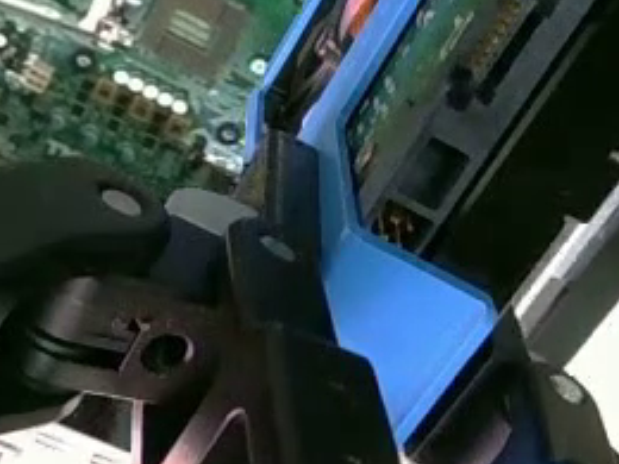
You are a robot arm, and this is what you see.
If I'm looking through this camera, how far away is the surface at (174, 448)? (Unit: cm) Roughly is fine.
10 cm.
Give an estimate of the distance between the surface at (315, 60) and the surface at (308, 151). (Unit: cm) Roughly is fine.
6 cm.
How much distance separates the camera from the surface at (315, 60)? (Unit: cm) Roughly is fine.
22 cm.
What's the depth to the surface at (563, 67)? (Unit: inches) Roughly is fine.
5 in.
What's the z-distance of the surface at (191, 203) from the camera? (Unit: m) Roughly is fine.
0.13 m.
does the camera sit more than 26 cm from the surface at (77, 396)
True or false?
False.
